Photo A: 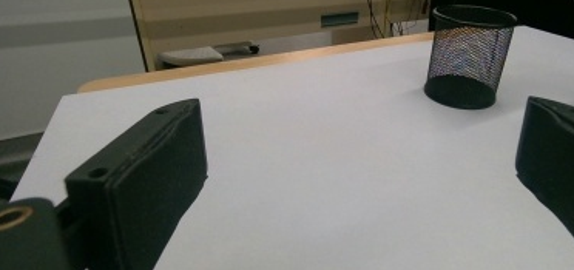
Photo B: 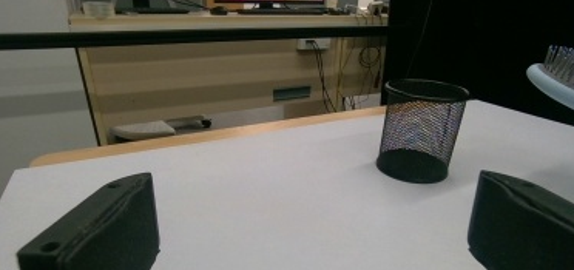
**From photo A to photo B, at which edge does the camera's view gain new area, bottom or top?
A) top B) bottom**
A

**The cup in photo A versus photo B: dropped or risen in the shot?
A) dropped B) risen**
B

